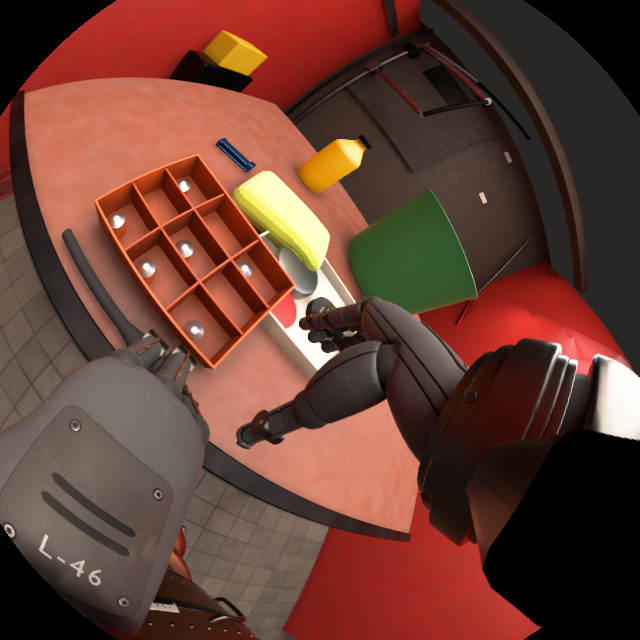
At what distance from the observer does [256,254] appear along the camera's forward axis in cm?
27.3

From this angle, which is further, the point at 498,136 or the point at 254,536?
the point at 498,136

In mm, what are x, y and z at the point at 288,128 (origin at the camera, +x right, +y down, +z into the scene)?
(-123, -749, 668)

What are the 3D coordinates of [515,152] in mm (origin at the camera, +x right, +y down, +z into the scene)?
(1983, -1699, 1243)

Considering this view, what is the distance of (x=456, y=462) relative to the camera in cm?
3.4

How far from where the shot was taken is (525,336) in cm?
138.7

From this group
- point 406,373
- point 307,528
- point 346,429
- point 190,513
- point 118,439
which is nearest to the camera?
point 118,439

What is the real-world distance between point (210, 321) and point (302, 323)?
127mm

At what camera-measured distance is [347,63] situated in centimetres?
125.3

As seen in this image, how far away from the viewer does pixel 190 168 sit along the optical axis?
0.719ft

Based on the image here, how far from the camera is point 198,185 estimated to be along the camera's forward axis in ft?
0.783

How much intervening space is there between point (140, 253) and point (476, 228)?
272.8 centimetres

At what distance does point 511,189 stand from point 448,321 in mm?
1665

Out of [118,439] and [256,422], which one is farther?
[256,422]

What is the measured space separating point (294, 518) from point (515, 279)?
10.031 ft

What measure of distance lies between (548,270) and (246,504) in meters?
3.374

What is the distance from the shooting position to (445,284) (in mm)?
483

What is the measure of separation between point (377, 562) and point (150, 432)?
167.0cm

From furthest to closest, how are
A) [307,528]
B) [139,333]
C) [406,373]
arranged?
[307,528] → [139,333] → [406,373]

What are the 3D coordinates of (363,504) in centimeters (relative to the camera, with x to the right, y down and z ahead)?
(8.7, 36.8, 34.6)

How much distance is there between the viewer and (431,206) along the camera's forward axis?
0.447 m

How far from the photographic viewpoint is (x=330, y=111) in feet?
5.532

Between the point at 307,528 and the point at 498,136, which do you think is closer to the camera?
the point at 307,528
